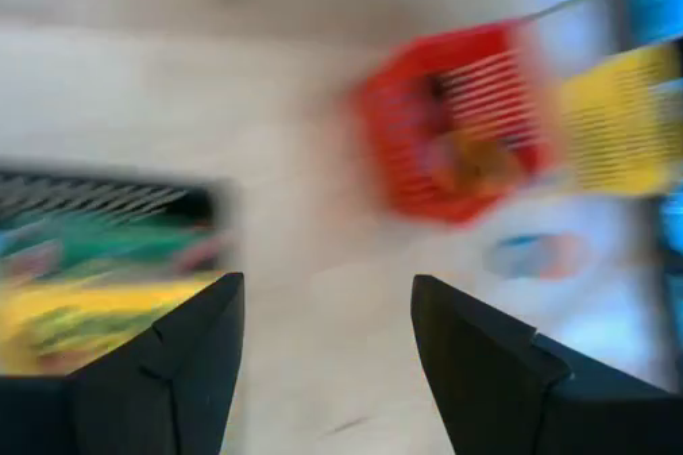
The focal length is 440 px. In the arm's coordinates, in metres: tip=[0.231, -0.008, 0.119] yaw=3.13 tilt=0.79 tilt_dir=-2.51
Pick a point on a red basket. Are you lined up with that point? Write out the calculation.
Red basket: at (489, 89)
Where the gripper would land if lowered vertically: (138, 276)
Offset right in the image: about 0.246 m
Offset up in the image: about 0.135 m
Image right, in the arm's axes = (cos(yaw), sin(yaw)) = (cos(3.13), sin(3.13)) = (-1.000, 0.012)
Image up, in the arm's axes = (-sin(yaw), cos(yaw)) = (-0.012, -1.000)
Move = offset right * image right + offset up * image up = 0.246 * (-1.000, 0.012) + 0.135 * (-0.012, -1.000) = (-0.248, -0.132) m
New position = tip + move = (0.231, -0.008) + (-0.248, -0.132) = (-0.017, -0.140) m
Length of the move = sqrt((-0.248)^2 + (-0.132)^2) = 0.281 m
Lined up (within 0.02 m)? 0.281 >= 0.02, so no
